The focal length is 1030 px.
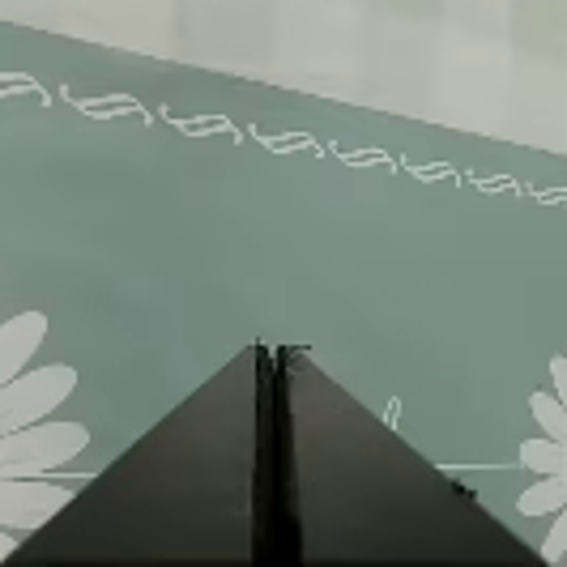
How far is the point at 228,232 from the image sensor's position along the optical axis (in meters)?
0.342

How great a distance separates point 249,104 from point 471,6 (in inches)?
4.51

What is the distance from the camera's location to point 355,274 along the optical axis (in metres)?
0.372

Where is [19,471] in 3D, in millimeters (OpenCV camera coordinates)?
(-77, 55, 303)

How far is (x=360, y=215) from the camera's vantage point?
373 mm

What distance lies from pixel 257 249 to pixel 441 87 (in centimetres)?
10.6

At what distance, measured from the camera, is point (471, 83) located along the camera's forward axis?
40.3cm

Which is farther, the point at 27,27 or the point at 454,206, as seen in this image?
the point at 454,206

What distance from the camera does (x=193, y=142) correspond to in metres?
0.334

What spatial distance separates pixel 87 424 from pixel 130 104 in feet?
0.328

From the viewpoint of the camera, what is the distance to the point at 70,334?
311 millimetres

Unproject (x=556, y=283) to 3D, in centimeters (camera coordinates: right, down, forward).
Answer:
(11.5, 0.0, 43.2)

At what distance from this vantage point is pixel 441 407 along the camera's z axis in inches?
15.58

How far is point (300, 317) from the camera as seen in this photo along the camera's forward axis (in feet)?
1.178

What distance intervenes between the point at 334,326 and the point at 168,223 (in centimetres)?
7.5

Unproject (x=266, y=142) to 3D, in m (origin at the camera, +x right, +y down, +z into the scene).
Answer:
(-0.006, -0.048, 0.350)

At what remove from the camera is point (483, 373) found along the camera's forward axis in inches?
16.08

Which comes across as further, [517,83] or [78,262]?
[517,83]

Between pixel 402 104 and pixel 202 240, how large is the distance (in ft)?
0.332

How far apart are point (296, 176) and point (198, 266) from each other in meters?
0.050
